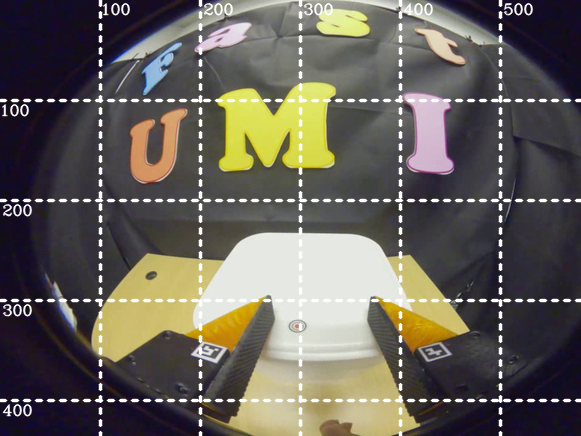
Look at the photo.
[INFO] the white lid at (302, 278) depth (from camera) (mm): 200
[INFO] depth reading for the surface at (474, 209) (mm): 461
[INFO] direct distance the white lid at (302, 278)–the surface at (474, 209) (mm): 707
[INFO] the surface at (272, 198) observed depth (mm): 579
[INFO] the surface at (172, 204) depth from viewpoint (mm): 610
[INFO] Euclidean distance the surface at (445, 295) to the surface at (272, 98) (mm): 1143
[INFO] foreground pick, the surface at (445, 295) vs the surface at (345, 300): surface at (345, 300)
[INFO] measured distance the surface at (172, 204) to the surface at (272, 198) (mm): 380
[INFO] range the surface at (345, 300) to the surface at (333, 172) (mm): 435
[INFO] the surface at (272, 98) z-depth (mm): 458
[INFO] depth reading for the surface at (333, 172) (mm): 523
